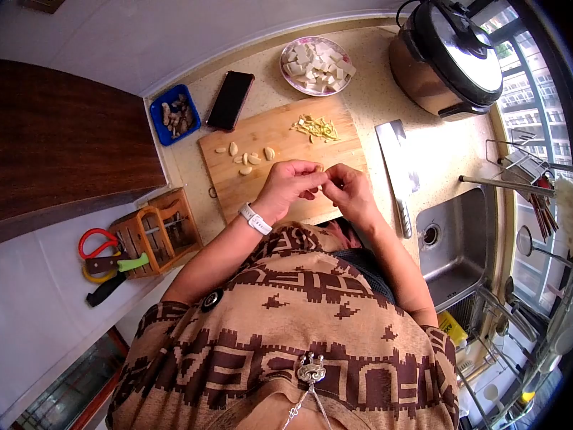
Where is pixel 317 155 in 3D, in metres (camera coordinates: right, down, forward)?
(0.076, -0.140, 0.511)

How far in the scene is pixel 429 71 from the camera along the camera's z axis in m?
0.355

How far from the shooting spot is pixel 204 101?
50.7 centimetres

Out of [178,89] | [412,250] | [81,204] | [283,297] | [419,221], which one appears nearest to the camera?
[283,297]

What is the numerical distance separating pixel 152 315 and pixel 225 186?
0.362 m

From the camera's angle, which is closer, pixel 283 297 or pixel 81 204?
pixel 283 297

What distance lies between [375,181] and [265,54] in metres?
0.448

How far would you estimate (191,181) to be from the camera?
0.553 meters

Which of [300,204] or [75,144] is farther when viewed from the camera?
[300,204]

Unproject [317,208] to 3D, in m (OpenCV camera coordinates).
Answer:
(0.078, -0.016, 0.556)

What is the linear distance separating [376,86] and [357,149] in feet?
0.648

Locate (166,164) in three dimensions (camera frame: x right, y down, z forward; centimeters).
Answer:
(-30.8, -13.3, 50.4)

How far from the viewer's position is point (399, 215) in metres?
0.531

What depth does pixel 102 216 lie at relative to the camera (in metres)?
0.404

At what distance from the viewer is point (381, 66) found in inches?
18.46

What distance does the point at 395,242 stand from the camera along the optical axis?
33.7 centimetres

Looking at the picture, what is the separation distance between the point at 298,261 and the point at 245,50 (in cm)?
51.6

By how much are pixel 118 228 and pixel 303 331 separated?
41.4 centimetres

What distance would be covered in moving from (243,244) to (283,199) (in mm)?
95

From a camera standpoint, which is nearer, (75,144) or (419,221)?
(75,144)

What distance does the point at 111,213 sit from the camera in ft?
1.446

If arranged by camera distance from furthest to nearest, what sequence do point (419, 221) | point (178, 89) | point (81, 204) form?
point (419, 221) > point (178, 89) > point (81, 204)

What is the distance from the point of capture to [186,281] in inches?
12.39
